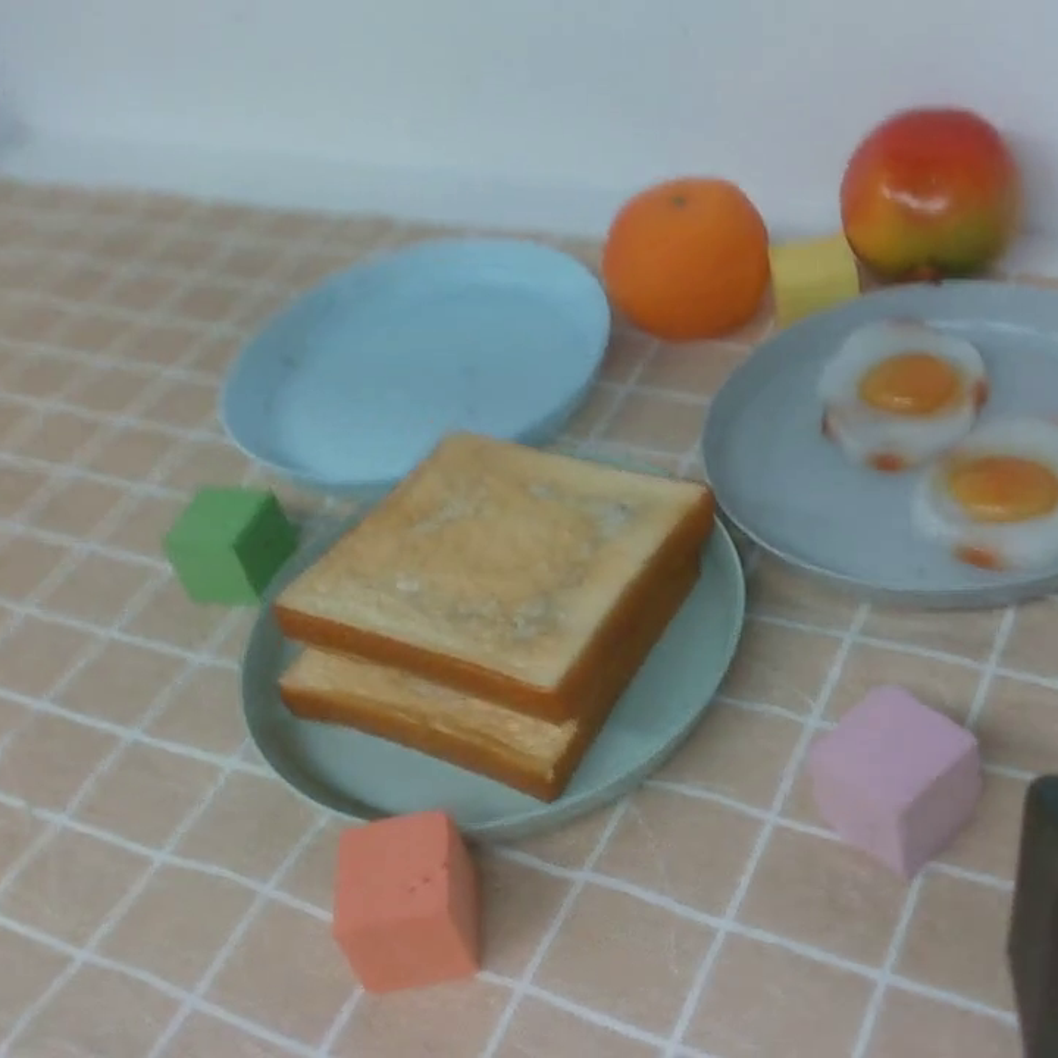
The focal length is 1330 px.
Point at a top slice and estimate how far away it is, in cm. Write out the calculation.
Pixel: (506, 582)
Opposite edges: (361, 520), (671, 616)
Apparent size = sqrt((671 - 361)**2 + (616 - 520)**2) = 325 px
Physical size ~ 12.2 cm
Distance = focal length * physical size / apparent size = 1330 * 12.2 / 325 = 49.9 cm
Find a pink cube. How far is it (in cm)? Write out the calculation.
Pixel: (898, 758)
Opposite edges: (827, 733), (965, 823)
Apparent size = sqrt((965 - 827)**2 + (823 - 733)**2) = 165 px
Physical size ~ 4.9 cm
Distance = focal length * physical size / apparent size = 1330 * 4.9 / 165 = 39.5 cm
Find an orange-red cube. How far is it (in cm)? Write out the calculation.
Pixel: (401, 872)
Opposite edges: (390, 818), (416, 987)
Apparent size = sqrt((416 - 390)**2 + (987 - 818)**2) = 171 px
Physical size ~ 5.1 cm
Distance = focal length * physical size / apparent size = 1330 * 5.1 / 171 = 39.7 cm
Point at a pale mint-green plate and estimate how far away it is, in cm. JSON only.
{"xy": [375, 781], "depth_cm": 47.0}
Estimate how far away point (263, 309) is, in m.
0.74
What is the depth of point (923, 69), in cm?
61.0
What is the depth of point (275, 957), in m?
0.43
